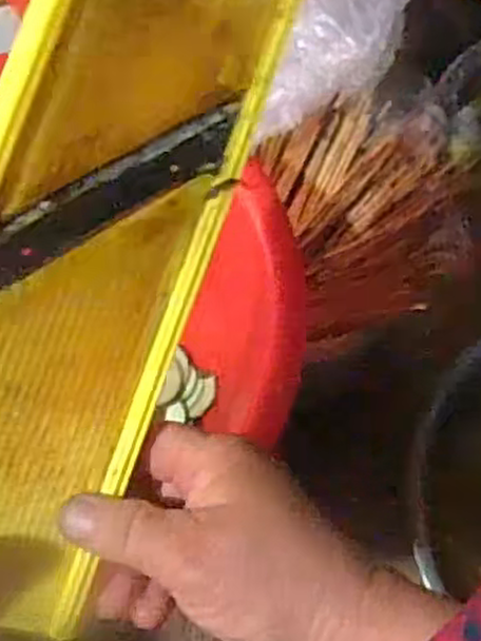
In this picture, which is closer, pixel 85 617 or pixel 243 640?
pixel 243 640

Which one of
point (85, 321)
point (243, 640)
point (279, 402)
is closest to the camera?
point (243, 640)

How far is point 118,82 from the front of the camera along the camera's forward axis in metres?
0.294

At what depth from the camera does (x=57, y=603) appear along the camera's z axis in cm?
29.7

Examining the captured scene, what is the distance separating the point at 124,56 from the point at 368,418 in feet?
1.509

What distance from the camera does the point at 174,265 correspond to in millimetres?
316

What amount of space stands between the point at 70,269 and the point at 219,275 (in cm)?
25.2

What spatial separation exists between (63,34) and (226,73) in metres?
0.072

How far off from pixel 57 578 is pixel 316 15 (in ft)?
1.602

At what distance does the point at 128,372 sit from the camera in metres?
0.309

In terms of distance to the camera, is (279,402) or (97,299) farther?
(279,402)

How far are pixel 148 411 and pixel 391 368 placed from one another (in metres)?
0.416

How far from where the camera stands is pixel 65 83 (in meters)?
0.280

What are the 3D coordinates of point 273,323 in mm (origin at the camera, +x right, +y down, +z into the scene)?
(20, 2, 480)

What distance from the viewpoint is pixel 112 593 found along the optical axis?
308mm

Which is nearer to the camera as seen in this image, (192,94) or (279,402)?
(192,94)

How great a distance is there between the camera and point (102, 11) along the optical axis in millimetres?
285

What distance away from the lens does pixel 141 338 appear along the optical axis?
12.27 inches

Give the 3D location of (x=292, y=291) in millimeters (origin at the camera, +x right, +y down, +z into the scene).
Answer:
(32, -18, 492)

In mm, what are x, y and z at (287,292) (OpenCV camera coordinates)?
(28, -17, 489)

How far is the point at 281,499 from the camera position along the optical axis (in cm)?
28.0

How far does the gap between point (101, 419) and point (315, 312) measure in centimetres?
38.8

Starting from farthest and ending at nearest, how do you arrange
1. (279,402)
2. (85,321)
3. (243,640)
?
(279,402) > (85,321) > (243,640)
